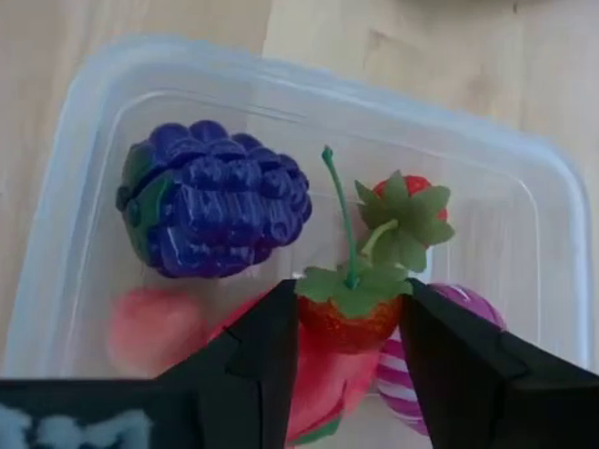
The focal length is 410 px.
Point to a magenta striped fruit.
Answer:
[398, 382]

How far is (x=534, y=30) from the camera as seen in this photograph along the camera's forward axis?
0.743 feet

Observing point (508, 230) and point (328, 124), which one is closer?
point (328, 124)

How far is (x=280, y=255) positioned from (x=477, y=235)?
100mm

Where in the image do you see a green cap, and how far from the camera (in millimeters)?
(408,207), 147 millimeters

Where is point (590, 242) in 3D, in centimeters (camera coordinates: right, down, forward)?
(15.7, 1.0, 21.3)

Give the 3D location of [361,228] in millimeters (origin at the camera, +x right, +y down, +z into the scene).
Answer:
(24, 2, 155)

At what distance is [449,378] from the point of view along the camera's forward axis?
2.86 inches

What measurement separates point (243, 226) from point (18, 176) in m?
0.08

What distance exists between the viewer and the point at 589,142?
228 millimetres

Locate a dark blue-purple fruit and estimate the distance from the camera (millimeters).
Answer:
[214, 197], 110 millimeters

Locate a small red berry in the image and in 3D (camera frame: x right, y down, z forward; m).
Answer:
(342, 322), at (0.010, 0.023, 0.093)

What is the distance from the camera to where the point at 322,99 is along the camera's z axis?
0.566 feet

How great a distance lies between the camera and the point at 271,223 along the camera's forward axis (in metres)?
0.12

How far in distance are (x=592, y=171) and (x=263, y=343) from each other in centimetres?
23.8

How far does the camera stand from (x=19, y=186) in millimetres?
137

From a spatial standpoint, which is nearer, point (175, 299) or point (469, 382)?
point (469, 382)

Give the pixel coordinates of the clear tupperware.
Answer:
(70, 162)

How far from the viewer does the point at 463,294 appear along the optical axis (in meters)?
0.14

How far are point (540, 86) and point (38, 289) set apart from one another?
25.8 cm

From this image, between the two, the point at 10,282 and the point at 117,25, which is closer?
the point at 10,282

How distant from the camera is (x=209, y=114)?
0.16 meters
